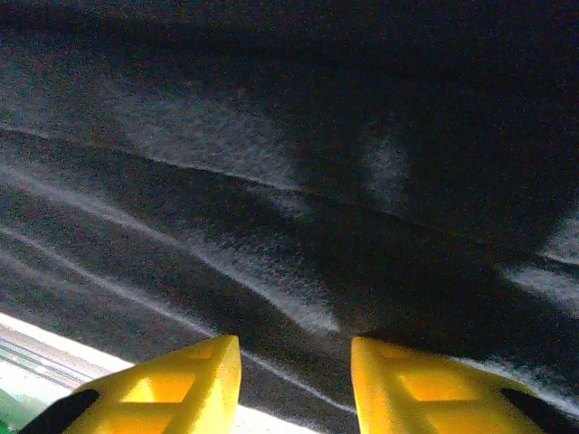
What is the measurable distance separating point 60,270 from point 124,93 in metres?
0.09

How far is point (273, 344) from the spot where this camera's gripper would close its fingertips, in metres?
0.01

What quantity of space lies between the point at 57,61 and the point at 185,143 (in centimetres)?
2.9

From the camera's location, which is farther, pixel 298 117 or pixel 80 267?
pixel 80 267

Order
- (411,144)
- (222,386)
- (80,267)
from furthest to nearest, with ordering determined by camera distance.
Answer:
(80,267)
(222,386)
(411,144)

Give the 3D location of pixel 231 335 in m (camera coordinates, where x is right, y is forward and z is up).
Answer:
(-0.015, 0.087, -0.028)

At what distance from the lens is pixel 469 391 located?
6.4 centimetres

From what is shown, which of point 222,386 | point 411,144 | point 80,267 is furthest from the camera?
point 80,267

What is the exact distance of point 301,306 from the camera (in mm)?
86

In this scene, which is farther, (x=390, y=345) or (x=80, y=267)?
(x=80, y=267)

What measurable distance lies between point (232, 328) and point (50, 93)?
7.5 centimetres

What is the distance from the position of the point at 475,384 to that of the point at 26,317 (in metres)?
0.21

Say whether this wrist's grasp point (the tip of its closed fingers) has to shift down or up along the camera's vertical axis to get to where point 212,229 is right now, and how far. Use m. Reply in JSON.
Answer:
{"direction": "up", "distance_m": 0.033}

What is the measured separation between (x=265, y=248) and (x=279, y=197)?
0.01m

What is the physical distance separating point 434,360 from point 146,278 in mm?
83

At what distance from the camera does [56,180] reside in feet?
0.30

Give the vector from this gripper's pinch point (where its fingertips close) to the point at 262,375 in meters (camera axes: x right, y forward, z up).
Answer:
(-0.010, 0.021, -0.016)

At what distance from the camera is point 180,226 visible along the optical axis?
8.6 cm

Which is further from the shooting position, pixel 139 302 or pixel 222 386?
pixel 139 302

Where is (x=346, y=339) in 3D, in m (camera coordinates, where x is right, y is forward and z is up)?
(0.014, 0.087, -0.029)

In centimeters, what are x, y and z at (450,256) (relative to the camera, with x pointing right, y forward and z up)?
(3.0, 6.5, -0.7)

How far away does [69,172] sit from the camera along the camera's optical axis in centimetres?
8.8

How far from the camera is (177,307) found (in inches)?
4.47

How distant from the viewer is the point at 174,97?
2.49 inches

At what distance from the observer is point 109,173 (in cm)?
8.3

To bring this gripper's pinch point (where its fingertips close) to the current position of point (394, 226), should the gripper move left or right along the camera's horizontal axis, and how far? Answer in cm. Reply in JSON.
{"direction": "right", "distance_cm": 1.8}

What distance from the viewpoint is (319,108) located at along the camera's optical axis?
0.183 ft
